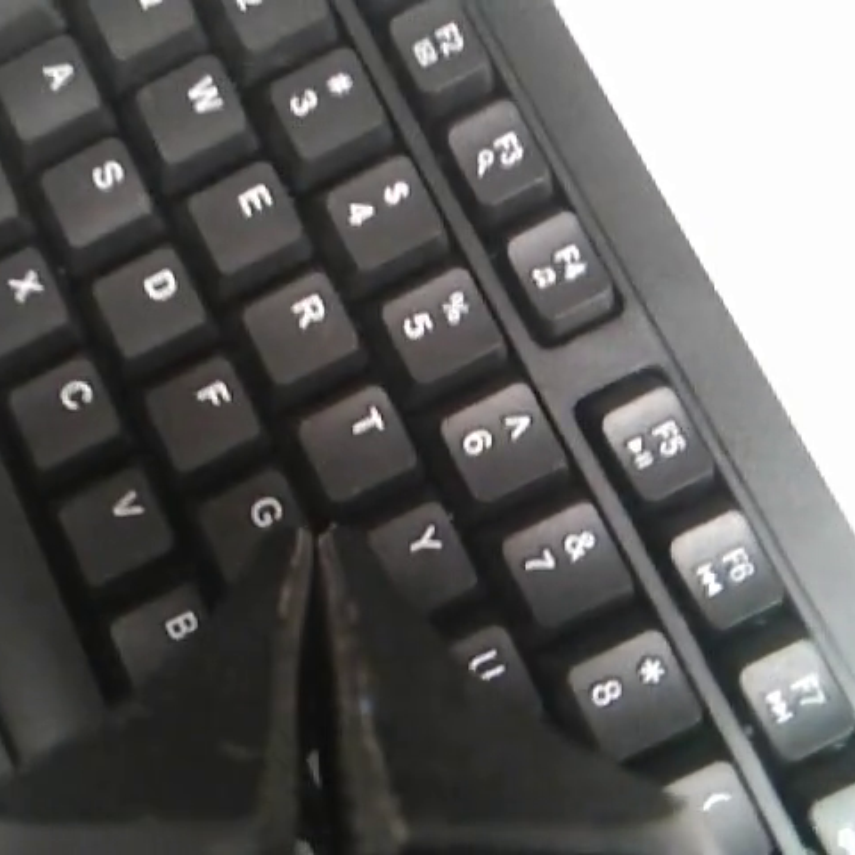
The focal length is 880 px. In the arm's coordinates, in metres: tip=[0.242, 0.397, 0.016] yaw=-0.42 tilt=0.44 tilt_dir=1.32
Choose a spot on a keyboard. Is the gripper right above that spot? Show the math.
Keyboard: at (123, 289)
Where the gripper would land: (317, 627)
Gap right in the image ≈ -0.030 m
Gap up in the image ≈ 0.050 m
Image right, in the arm's axes = (cos(yaw), sin(yaw)) = (cos(-0.42), sin(-0.42)) = (0.913, -0.408)
Image up, in the arm's axes = (-sin(yaw), cos(yaw)) = (0.408, 0.913)
Move = gap right · image right + gap up · image up = -0.030 · (0.913, -0.408) + 0.050 · (0.408, 0.913) = (-0.007, 0.058) m
Goal = tip + move = (0.242, 0.397) + (-0.007, 0.058) = (0.235, 0.455) m
Length of the move = √((-0.007)² + 0.058²) = 0.058 m
Lined up (within 0.02 m)? 0.058 ≥ 0.02, so no
